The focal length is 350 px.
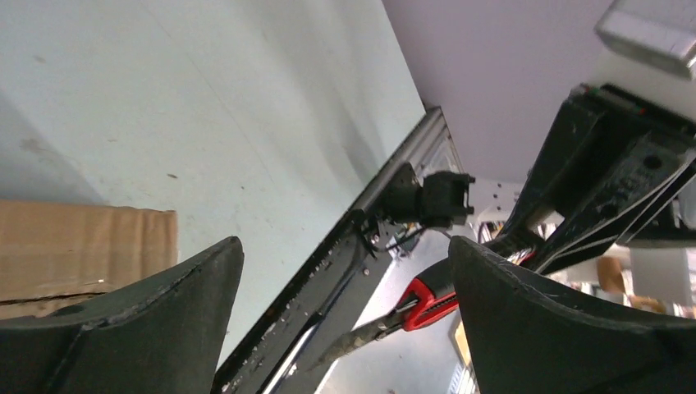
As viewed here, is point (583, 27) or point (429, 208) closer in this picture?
point (429, 208)

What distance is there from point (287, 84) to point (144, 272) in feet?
1.089

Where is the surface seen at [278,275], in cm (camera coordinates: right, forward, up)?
(-9.0, 44.3, -9.7)

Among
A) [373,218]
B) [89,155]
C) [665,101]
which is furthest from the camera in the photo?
[373,218]

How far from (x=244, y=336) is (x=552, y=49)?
68.1 cm

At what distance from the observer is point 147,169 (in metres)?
0.336

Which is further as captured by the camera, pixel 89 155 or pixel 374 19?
pixel 374 19

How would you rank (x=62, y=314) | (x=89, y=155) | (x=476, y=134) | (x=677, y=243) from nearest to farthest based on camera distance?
(x=62, y=314) < (x=89, y=155) < (x=677, y=243) < (x=476, y=134)

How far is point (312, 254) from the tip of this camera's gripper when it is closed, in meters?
0.358

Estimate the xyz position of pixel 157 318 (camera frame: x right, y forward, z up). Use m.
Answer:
(-0.045, 0.081, -0.028)

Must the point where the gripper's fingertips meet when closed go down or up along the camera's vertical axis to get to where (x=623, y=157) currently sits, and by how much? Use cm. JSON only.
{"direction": "up", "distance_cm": 4.0}

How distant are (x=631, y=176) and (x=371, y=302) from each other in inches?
17.31

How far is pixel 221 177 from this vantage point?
0.395m

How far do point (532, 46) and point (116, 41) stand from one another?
2.120ft

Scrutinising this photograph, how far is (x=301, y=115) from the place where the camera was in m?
0.494

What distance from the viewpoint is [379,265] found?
1.940 ft

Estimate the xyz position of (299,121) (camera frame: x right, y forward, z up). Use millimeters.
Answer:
(-70, 490, 106)

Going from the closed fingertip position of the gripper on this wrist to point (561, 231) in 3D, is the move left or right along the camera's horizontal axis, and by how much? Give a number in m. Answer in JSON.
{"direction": "right", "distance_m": 0.129}

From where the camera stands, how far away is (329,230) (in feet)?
1.703

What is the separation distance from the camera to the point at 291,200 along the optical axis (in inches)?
18.46

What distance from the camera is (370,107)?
0.617 m

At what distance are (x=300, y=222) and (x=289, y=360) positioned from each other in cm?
17.5

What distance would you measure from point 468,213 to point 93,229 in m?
0.435

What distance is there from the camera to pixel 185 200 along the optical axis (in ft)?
1.187

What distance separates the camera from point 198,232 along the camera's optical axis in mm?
369

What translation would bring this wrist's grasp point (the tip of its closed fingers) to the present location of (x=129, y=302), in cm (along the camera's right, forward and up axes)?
(-4.7, -7.2, -0.5)

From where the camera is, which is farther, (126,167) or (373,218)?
(373,218)
